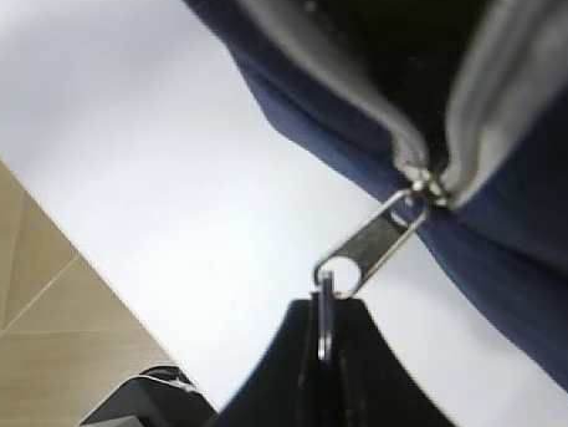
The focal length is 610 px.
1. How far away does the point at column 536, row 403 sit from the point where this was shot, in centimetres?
~18.7 cm
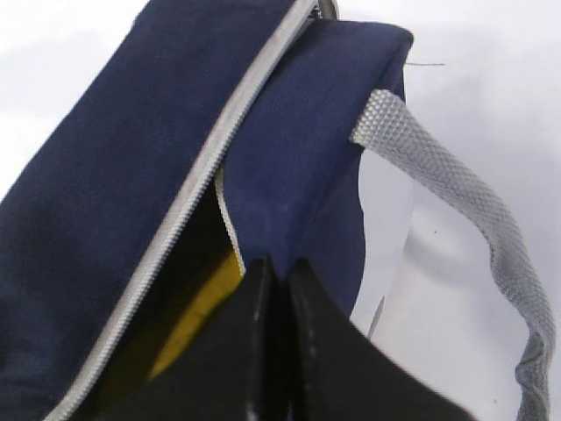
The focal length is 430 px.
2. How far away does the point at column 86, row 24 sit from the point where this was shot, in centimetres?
~54.0 cm
